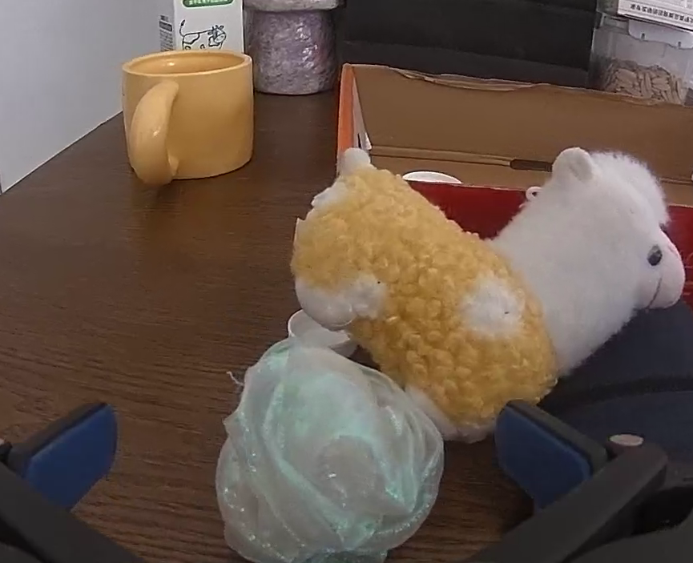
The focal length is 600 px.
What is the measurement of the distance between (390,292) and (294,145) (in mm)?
322

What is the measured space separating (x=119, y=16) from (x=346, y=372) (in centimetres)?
71.8

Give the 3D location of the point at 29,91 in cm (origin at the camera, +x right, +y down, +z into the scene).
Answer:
(-46.3, -27.7, 75.7)

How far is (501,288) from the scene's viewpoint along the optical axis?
7.11 inches

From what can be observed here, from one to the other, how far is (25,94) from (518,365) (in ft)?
2.753

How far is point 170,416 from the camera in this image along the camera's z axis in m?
0.214

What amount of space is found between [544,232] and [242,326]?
14.1 cm

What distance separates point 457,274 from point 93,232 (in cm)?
24.0

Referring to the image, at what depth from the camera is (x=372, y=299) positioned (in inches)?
7.25

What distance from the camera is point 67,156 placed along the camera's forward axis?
0.444 metres

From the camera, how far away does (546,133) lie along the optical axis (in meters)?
0.448

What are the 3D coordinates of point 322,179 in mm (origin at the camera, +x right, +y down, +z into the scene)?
(-17, -71, 417)

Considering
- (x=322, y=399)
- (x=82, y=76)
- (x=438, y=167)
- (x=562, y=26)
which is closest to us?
(x=322, y=399)

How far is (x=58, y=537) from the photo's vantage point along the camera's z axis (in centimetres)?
6.4

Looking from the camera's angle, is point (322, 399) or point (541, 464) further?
point (322, 399)

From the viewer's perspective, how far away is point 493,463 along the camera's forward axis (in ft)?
0.662

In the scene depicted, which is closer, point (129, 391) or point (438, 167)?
point (129, 391)

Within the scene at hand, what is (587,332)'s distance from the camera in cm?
18.7

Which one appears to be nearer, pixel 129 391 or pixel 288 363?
pixel 288 363

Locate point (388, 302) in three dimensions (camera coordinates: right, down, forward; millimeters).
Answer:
(13, 6, 184)

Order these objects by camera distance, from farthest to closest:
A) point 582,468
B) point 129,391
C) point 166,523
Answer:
point 129,391 → point 166,523 → point 582,468

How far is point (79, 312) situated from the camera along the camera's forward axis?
0.867 feet

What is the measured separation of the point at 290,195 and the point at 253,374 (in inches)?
9.97
